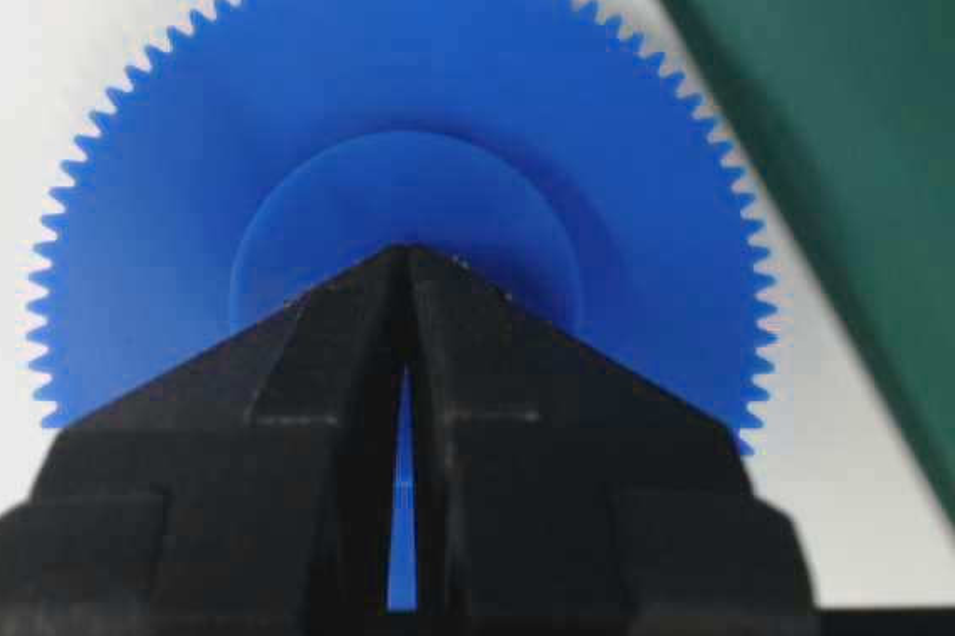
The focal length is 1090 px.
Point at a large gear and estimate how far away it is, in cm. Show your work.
Position in the image: (353, 109)
Endpoints: (70, 187), (731, 190)
Size in the image = √((731 - 70)² + (190 - 187)²) = 661 px
Physical size ≈ 10.5 cm
Depth = focal length × physical size / size in the image = 1090 × 10.5 / 661 = 17.3 cm
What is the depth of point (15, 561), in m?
0.066
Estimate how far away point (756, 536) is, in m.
0.070
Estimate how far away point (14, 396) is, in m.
0.200
